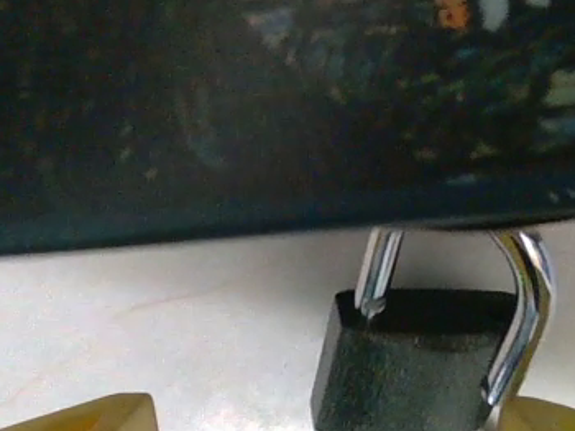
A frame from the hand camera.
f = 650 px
Between the padlock at (408, 364) and the point at (189, 153), what's the distance? -> They're about 63 millimetres apart.
The padlock at (408, 364) is how far from the camera? -> Close to 101 millimetres.
Looking at this photo, is the point at (544, 163) farther from the camera than the point at (559, 268)? -> no
Calculate the distance from the point at (559, 268) to the point at (69, 109). -> 93 millimetres or so.
Less than 42 millimetres from the camera: is that where the point at (427, 328) is? -> no
Roughly how far is the point at (427, 328) from the point at (544, 163) in the actual scene? -> Looks like 60 millimetres.
Is the distance from the camera to the point at (375, 259) smaller than the distance from the camera to the point at (89, 69)? -> no
